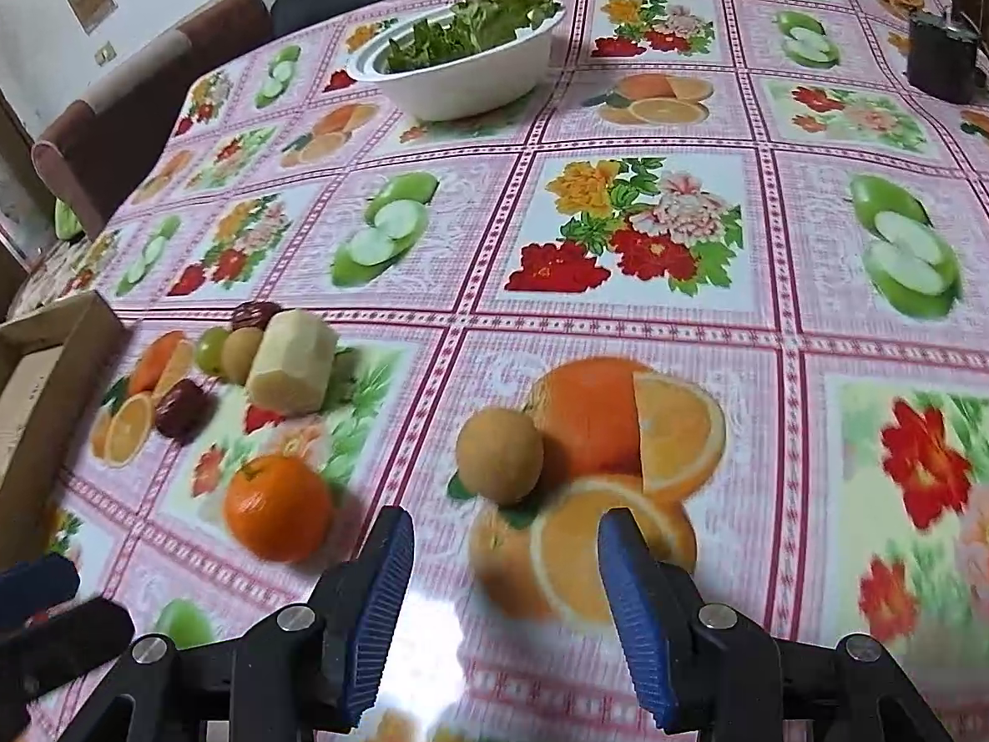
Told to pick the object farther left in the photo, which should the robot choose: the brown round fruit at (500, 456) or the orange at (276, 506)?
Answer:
the orange
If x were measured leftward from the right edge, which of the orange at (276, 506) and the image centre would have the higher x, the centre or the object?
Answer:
the object
